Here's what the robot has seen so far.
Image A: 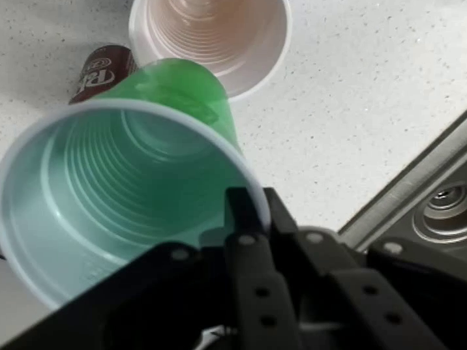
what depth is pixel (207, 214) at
0.207 m
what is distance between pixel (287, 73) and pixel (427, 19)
0.115 m
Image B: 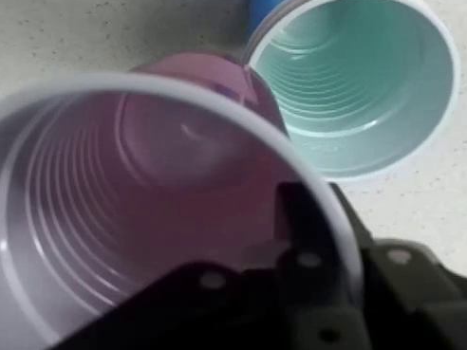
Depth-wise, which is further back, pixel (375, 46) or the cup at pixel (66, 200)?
Pixel (375, 46)
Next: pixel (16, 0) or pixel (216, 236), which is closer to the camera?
Pixel (216, 236)
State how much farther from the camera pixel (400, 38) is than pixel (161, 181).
0.107 m
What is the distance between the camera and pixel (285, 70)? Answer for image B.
0.396 m
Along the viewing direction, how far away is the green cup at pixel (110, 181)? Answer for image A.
0.209 m
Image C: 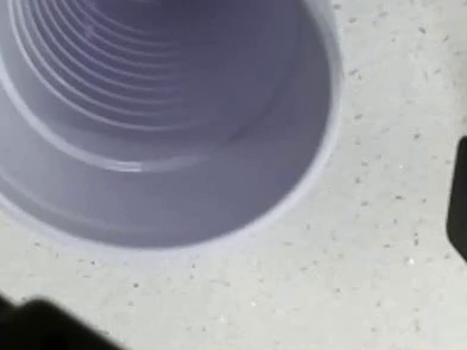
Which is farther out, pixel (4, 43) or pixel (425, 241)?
Pixel (425, 241)
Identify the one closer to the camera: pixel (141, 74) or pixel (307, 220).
Pixel (141, 74)
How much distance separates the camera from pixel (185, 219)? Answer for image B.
0.228 m
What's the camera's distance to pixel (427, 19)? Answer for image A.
0.413 m
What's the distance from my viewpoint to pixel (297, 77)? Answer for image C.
0.230 m
